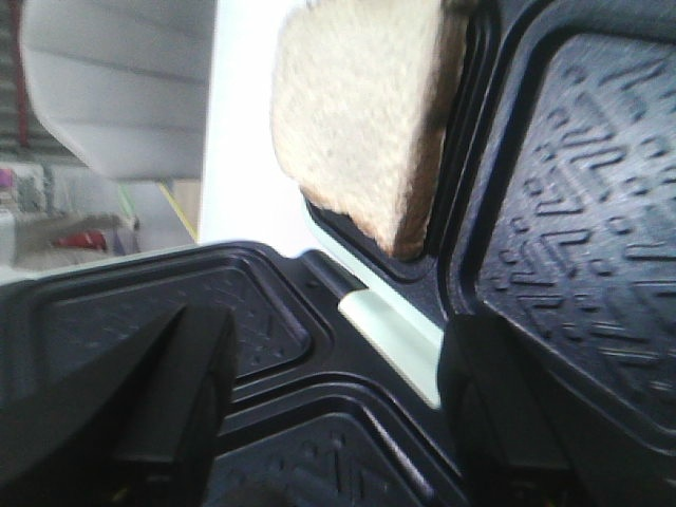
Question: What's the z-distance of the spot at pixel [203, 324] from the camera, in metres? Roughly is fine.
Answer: 0.11 meters or so.

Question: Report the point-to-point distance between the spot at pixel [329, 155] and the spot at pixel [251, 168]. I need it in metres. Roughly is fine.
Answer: Somewhere around 0.29 meters.

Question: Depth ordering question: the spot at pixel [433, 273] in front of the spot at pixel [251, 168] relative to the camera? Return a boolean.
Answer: true

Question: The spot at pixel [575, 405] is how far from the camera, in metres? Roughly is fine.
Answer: 0.08 meters.

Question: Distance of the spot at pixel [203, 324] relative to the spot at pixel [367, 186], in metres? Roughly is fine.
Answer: Roughly 0.15 meters in a straight line.

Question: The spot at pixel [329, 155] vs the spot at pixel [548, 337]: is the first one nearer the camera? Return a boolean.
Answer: false

